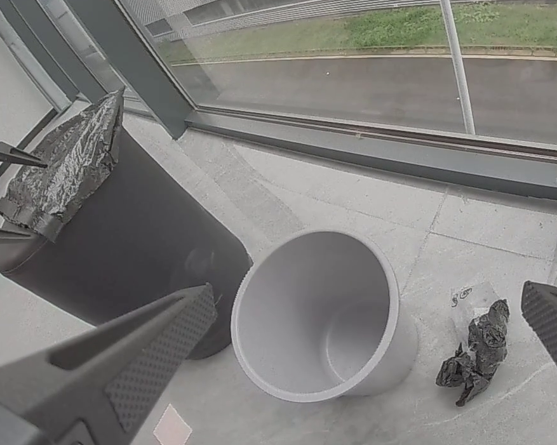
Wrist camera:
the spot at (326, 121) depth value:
87.7cm.
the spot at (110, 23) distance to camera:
105.7cm.
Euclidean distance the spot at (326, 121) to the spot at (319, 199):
22.9cm.
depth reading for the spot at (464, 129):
60.4cm.
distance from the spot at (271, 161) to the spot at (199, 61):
42.9cm.
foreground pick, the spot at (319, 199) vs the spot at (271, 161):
The spot at (319, 199).
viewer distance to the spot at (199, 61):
102.4cm.
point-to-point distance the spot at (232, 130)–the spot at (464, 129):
78.2cm.
